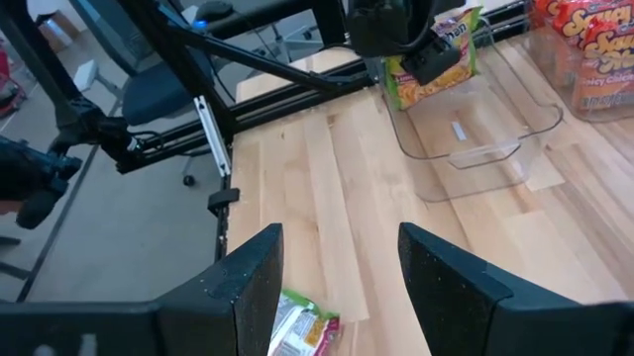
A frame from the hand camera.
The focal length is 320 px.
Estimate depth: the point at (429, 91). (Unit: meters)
About 0.503 m
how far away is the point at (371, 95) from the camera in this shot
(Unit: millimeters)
About 602 mm
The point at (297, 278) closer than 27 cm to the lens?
No
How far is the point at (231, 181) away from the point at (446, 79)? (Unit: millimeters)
About 399 mm
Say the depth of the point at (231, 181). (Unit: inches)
About 23.1 in
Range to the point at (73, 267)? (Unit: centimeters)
About 184.1 cm
